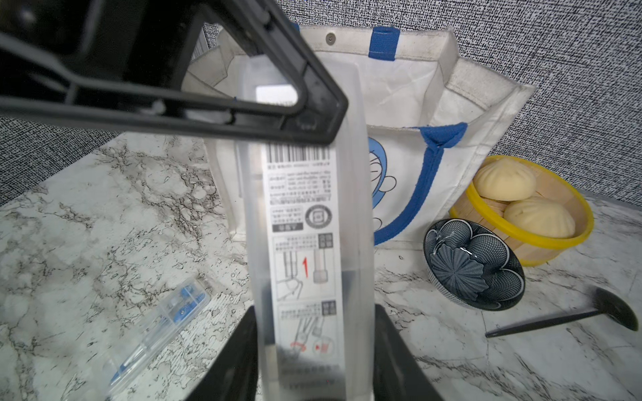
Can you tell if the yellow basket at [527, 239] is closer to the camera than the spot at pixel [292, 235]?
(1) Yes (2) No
2
